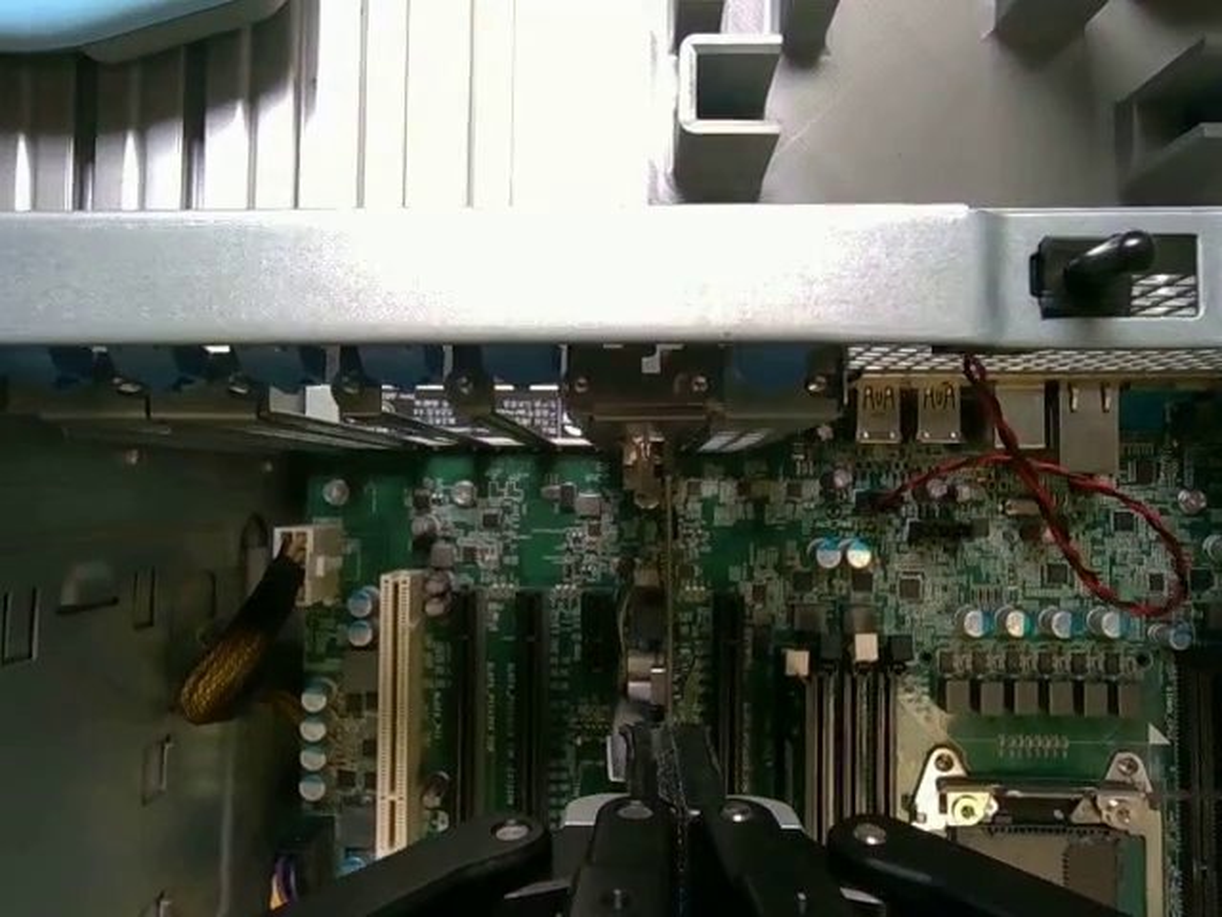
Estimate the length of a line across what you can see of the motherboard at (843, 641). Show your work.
Physical size ≈ 27.8 cm
Endpoints: (302, 614), (1183, 658)
Apparent size = √((1183 − 302)² + (658 − 614)²) = 882 px
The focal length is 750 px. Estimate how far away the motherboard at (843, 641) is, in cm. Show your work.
Distance = focal length × physical size ÷ apparent size = 750 × 27.8 ÷ 882 = 23.6 cm
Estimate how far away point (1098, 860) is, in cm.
22.8
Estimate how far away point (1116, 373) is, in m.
0.20
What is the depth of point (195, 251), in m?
0.09
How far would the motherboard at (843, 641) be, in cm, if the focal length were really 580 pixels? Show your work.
Distance = focal length × physical size ÷ apparent size = 580 × 27.8 ÷ 882 = 18.3 cm
